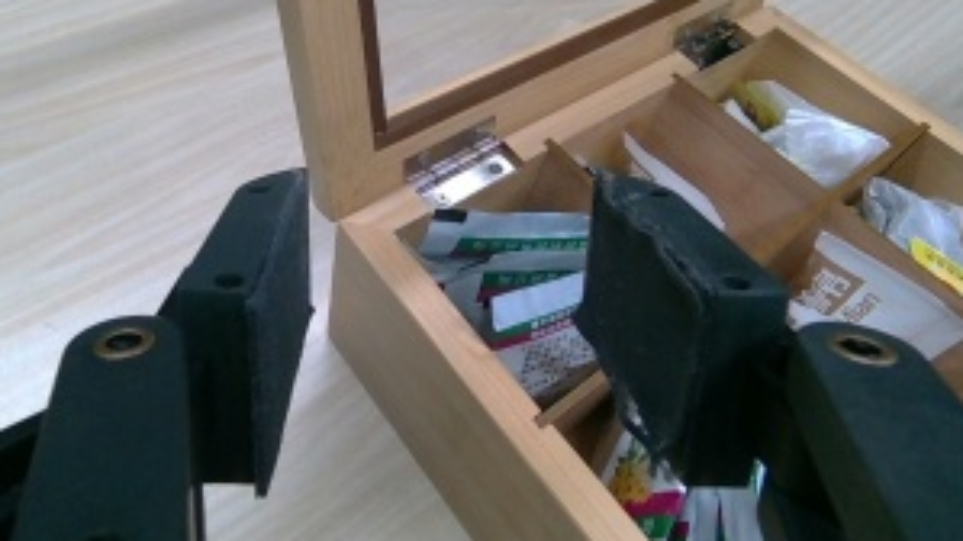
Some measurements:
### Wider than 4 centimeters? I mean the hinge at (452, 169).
No.

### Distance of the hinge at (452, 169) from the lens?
22.8 centimeters.

